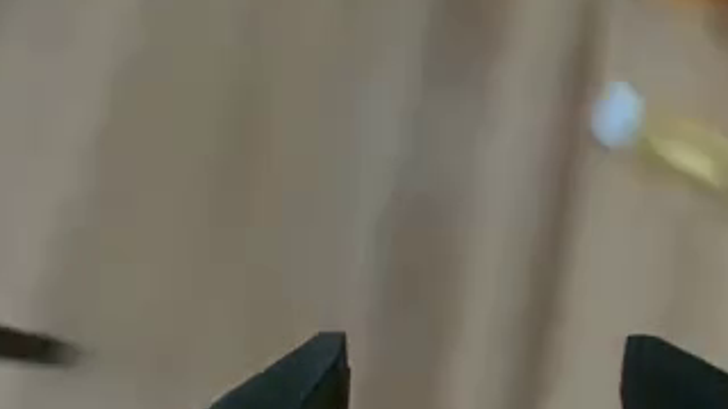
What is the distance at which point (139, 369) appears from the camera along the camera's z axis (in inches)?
12.34

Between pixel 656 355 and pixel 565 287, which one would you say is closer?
pixel 656 355

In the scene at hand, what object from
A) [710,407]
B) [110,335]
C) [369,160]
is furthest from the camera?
[369,160]

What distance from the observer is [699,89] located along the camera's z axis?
0.357 metres

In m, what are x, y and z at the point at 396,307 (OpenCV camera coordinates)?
(0.015, 0.046, 0.326)

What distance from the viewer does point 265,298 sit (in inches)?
12.71

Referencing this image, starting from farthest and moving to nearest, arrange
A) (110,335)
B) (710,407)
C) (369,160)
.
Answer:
(369,160)
(110,335)
(710,407)

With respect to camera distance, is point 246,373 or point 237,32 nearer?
point 246,373

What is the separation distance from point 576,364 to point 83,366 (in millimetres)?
212

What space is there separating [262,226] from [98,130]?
8.2cm

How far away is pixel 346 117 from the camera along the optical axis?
343mm

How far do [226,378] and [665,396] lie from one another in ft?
0.832

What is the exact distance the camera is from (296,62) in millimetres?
347

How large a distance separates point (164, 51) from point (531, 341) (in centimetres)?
21.1

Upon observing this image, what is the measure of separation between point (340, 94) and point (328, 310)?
9.9 centimetres

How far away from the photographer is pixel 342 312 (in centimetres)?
32.4

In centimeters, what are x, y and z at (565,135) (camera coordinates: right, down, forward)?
(9.7, -3.3, 34.7)

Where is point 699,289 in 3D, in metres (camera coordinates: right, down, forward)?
(0.159, 0.040, 0.335)

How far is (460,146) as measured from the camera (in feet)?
1.126

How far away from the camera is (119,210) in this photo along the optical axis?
32.6 cm

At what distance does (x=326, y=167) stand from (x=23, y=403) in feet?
0.520

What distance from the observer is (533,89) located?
13.83 inches

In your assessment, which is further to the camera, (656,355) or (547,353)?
(547,353)
